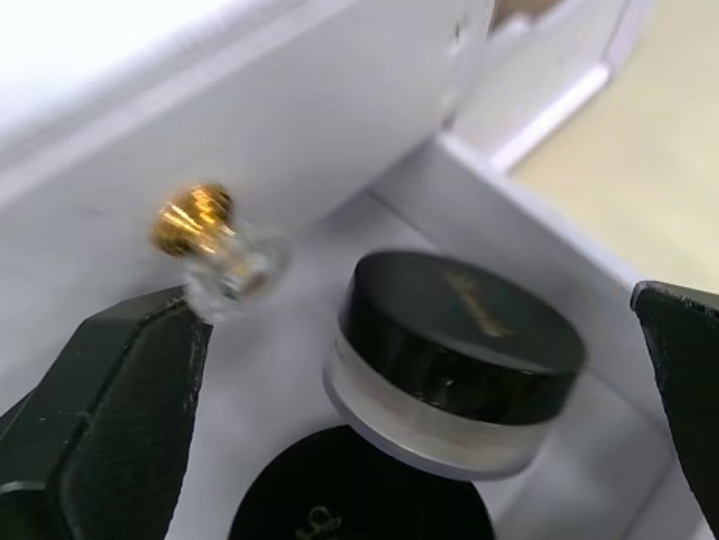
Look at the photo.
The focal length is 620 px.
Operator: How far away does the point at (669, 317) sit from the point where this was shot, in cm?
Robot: 9.0
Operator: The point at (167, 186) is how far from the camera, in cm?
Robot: 9.0
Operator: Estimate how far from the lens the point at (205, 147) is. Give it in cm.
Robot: 9.1
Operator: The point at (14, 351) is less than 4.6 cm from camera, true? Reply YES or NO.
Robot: NO
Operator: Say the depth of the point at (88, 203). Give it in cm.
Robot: 8.2
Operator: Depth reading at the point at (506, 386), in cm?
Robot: 10.4
